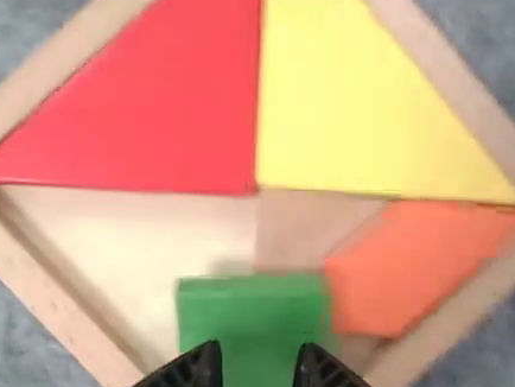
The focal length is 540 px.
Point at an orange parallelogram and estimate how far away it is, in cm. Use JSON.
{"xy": [421, 265], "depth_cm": 15.0}
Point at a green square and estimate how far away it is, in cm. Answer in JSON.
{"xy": [249, 318], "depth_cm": 13.9}
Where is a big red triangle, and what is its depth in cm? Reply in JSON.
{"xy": [156, 105], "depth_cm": 14.2}
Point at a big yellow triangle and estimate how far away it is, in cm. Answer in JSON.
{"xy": [356, 99], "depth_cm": 14.5}
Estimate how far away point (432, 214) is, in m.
0.15
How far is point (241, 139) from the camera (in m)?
0.14
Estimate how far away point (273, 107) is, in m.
0.14
